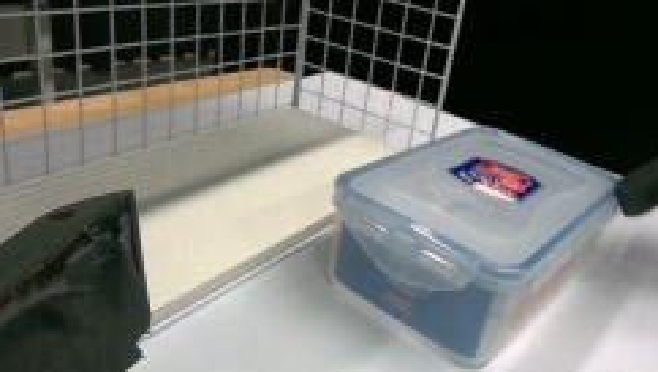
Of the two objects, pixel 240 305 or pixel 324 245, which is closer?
pixel 240 305

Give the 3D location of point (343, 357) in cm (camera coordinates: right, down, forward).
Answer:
(0.8, 8.9, 30.5)

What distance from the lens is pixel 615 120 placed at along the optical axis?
110.9cm

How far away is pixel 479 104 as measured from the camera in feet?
4.152

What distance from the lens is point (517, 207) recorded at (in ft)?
1.104

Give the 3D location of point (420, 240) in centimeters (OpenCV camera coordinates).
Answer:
(4.7, 2.8, 29.6)

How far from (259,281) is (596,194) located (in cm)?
22.0

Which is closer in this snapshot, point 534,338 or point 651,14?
point 534,338

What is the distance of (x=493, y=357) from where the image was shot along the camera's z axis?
0.309 meters

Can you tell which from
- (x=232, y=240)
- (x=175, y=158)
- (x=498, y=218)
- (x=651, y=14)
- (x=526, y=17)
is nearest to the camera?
(x=498, y=218)

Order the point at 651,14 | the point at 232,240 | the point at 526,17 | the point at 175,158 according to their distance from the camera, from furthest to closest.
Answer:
1. the point at 526,17
2. the point at 651,14
3. the point at 175,158
4. the point at 232,240

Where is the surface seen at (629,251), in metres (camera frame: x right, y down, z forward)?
(0.240, 0.052, 0.451)

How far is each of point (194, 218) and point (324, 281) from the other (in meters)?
0.093

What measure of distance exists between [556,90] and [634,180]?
2.793 ft

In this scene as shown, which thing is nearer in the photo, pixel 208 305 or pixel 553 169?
pixel 208 305

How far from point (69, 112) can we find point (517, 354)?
40.2 cm

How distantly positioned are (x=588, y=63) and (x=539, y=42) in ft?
0.346

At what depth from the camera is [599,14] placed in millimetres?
1076

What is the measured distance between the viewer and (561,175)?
391mm

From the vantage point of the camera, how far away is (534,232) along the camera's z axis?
312mm

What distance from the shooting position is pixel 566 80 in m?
1.141

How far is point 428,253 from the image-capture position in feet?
0.966

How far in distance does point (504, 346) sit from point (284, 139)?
277mm
